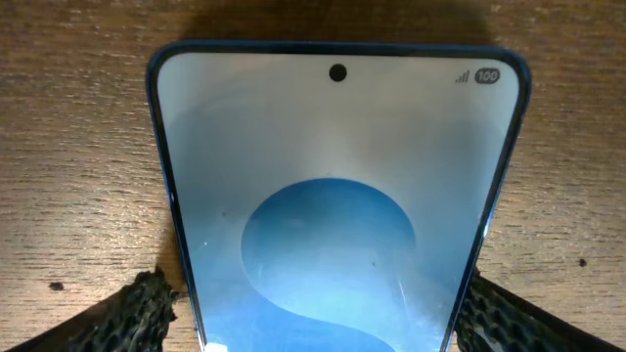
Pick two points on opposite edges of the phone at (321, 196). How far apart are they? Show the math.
Real size: about 7.7 cm
Edge pixels: (168, 196), (496, 196)
Apparent size = 496 - 168 = 328 px
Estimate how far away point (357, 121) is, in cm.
6.5
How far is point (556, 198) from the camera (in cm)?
8.6
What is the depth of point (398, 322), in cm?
9.1
